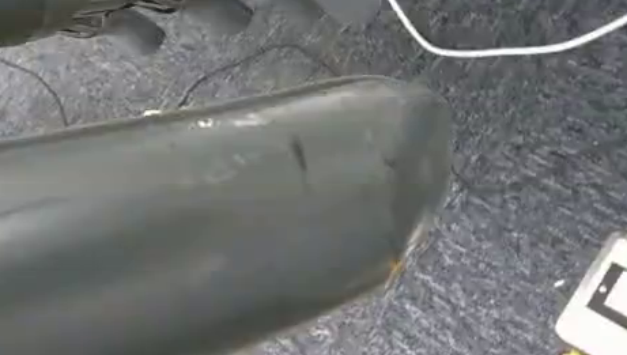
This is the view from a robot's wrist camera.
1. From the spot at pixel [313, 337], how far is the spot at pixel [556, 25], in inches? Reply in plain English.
Approximately 17.9 inches.
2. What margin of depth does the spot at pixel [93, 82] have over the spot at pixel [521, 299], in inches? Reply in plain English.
Approximately 13.8 inches.
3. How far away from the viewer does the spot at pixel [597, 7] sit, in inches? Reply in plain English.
Somewhere near 27.3 inches.
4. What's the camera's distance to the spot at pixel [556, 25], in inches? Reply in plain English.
Looks like 27.7 inches.
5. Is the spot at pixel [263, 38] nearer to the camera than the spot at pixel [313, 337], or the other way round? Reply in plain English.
Pretty sure it's the spot at pixel [313, 337].
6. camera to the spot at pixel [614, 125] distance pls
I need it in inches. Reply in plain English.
25.3 inches from the camera.
